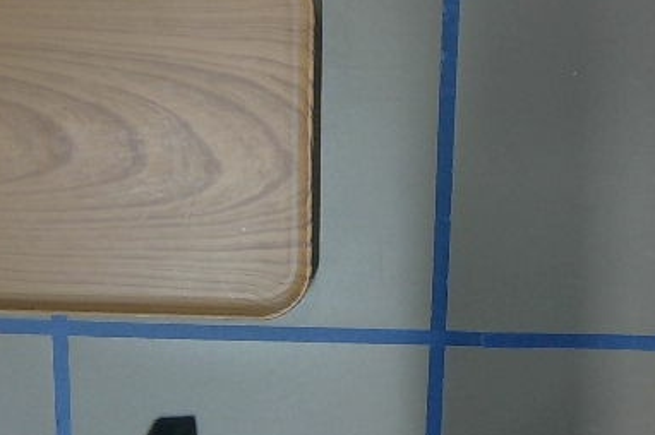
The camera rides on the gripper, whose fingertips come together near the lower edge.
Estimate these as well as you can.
how much do we shift the wrist sideways to center the fingers on the wooden tray at <69, 129>
19.9 cm left, more or less.
How far should I advance the hand so its fingertips are level with the wooden tray at <69, 129>?
33.2 cm.
vertical offset, wrist-cam image, gripper line to the wooden tray at <69, 129>
Target offset 3.4 cm up.
